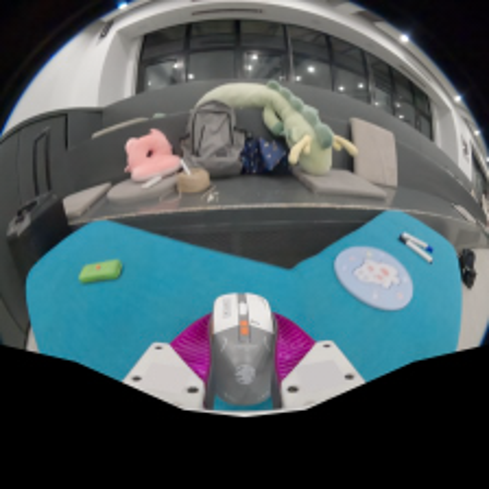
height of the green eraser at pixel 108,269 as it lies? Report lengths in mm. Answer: 24 millimeters
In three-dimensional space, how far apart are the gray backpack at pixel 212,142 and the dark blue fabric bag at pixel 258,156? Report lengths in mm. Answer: 248 millimeters
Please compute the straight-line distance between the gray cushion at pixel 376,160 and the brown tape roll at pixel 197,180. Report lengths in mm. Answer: 1209 millimeters
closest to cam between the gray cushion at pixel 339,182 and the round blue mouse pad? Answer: the round blue mouse pad
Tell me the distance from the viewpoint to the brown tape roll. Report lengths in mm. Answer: 748 millimeters
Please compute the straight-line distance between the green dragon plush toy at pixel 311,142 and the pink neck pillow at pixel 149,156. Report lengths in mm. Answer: 877 millimeters
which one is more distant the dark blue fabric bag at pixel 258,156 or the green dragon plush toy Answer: the dark blue fabric bag
